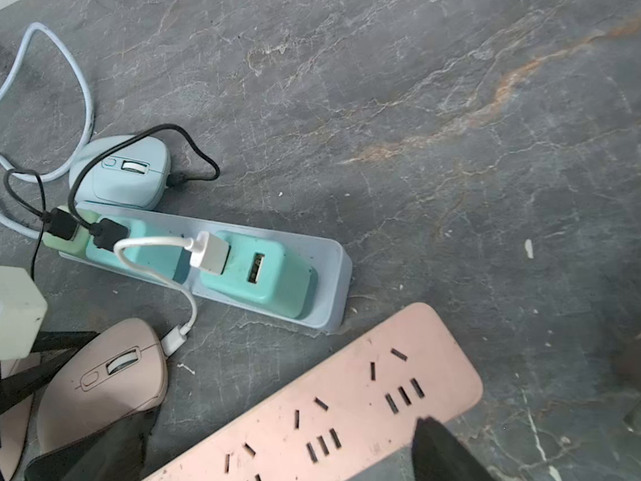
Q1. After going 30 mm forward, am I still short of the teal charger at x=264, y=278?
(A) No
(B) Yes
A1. (B) Yes

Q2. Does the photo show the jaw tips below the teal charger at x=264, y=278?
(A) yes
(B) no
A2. (A) yes

